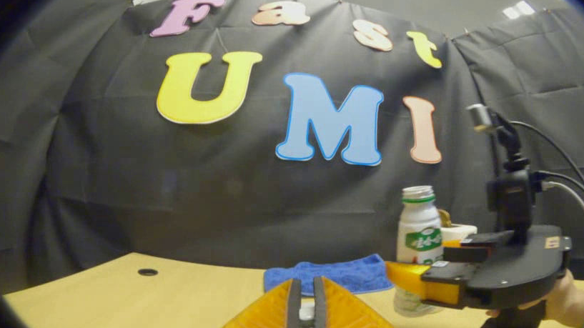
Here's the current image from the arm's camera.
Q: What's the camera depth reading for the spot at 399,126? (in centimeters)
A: Close to 77.0 cm.
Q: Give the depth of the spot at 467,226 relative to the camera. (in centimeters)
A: Close to 50.8 cm.
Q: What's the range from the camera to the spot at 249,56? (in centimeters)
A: Close to 75.8 cm.
